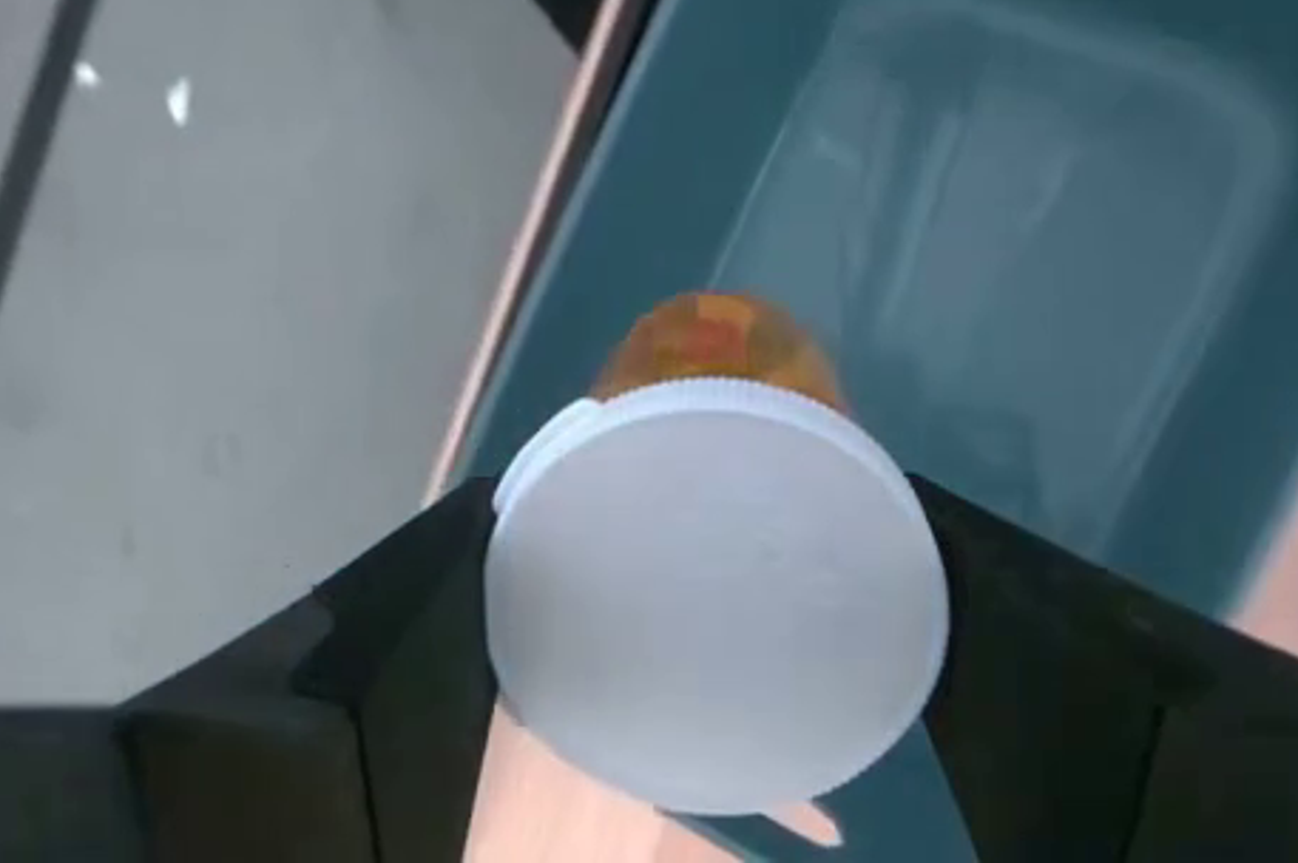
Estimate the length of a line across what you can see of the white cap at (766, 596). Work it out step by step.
Real size ≈ 4.3 cm
Opposite edges: (487, 596), (944, 596)
Apparent size = 944 − 487 = 457 px
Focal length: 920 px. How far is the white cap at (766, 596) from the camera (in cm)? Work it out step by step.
Depth = focal length × real size ÷ apparent size = 920 × 4.3 ÷ 457 = 8.7 cm
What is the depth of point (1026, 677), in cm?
7.4
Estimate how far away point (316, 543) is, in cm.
117.7
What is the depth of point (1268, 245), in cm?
20.4
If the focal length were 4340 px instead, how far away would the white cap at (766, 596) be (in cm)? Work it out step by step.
Depth = focal length × real size ÷ apparent size = 4340 × 4.3 ÷ 457 = 40.8 cm
